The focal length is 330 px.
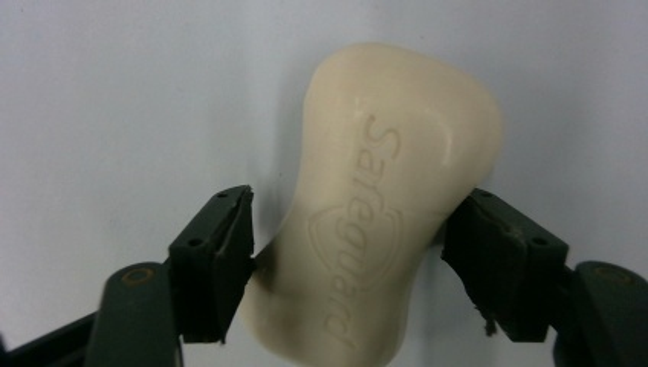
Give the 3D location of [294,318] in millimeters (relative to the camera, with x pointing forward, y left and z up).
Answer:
(89, 8, -36)

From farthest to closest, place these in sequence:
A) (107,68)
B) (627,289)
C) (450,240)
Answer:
(107,68) → (450,240) → (627,289)

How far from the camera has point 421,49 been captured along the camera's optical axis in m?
0.108

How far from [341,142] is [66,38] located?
0.359 feet

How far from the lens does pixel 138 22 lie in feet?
0.369

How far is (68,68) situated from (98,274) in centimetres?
7.9

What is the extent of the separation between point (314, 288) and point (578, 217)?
9.9 cm

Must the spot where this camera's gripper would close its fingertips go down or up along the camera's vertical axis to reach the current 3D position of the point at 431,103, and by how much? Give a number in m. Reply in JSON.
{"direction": "up", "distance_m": 0.026}

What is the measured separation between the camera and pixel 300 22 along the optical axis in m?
0.110

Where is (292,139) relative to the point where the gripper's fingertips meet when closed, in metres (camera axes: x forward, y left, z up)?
(0.005, 0.021, 0.023)

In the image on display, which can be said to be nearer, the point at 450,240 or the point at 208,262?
the point at 208,262

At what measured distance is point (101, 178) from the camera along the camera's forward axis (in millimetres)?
124

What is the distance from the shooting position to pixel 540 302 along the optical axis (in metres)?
0.070

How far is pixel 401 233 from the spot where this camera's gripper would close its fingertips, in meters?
0.034

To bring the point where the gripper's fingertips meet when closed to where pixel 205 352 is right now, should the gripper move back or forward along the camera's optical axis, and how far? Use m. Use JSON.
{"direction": "forward", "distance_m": 0.027}

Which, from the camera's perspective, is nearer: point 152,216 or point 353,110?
point 353,110

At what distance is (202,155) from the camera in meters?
0.120

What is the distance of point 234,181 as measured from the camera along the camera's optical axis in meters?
0.122

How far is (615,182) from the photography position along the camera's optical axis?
11.2 cm

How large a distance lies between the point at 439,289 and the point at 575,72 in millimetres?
87

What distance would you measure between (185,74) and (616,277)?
129 mm

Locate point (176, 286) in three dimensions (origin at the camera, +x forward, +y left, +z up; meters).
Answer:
(0.070, 0.031, -0.022)

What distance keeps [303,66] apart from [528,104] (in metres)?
0.076

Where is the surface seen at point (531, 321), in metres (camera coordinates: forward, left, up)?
(0.072, -0.045, -0.030)

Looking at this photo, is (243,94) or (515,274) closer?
(515,274)

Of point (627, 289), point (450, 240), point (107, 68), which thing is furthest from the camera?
point (107, 68)

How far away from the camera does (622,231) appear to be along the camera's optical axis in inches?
4.60
